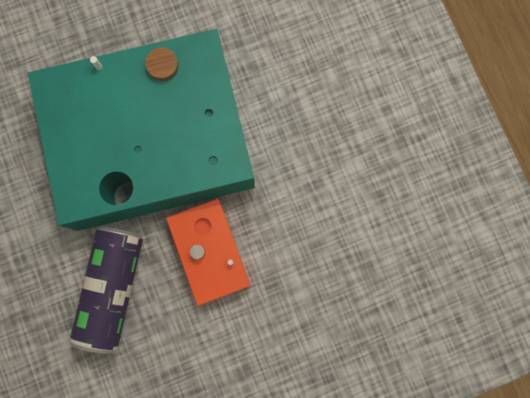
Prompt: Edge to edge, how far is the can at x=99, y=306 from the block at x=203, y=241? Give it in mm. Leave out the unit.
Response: 32

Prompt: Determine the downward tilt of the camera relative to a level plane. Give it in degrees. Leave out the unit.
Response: 82

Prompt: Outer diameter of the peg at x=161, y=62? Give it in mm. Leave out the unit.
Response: 35

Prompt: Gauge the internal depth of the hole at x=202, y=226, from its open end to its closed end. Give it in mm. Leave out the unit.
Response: 8

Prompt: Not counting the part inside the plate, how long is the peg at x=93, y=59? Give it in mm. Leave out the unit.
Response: 23

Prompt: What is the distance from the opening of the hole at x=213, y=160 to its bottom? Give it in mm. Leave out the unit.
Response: 4

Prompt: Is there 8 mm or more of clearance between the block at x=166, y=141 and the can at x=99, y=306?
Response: no

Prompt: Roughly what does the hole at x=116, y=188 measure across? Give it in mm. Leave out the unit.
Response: 37

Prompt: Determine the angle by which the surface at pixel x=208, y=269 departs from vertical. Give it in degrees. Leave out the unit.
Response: 90

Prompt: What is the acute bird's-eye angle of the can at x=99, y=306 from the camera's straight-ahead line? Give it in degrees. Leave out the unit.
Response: 10

